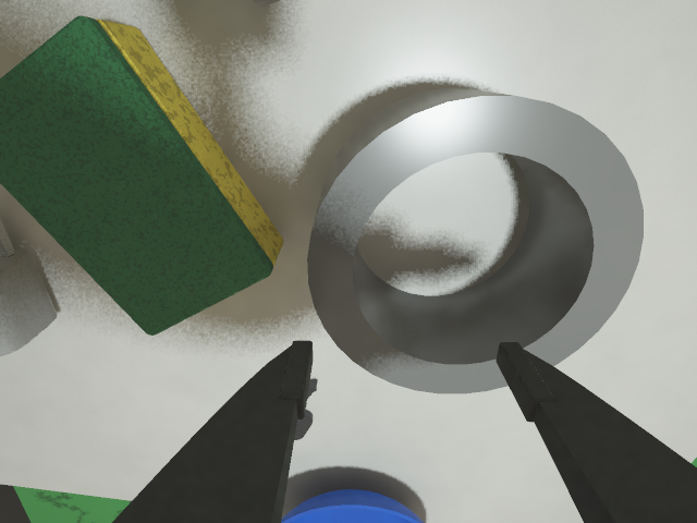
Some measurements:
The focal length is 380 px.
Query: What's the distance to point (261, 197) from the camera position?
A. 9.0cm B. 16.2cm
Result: B
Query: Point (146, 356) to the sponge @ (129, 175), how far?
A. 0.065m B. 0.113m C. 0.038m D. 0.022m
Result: B
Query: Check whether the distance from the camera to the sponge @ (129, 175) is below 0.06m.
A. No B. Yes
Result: A
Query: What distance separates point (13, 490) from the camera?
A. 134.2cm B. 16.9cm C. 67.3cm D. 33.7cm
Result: A
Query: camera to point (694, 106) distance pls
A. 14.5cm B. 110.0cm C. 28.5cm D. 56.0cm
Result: A
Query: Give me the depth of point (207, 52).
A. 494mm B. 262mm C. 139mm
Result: C
